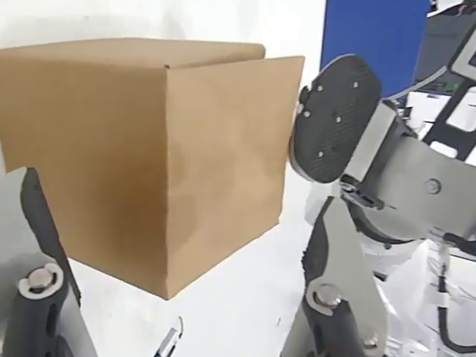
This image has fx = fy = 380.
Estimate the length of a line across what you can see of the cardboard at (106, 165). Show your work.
Real size ≈ 12.1 cm
Opposite edges: (5, 161), (284, 174)
Size in the image = √((284 - 5)² + (174 - 161)²) = 279 px
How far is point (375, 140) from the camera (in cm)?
18.3
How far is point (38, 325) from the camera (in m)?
0.076
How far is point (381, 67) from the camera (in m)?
1.070
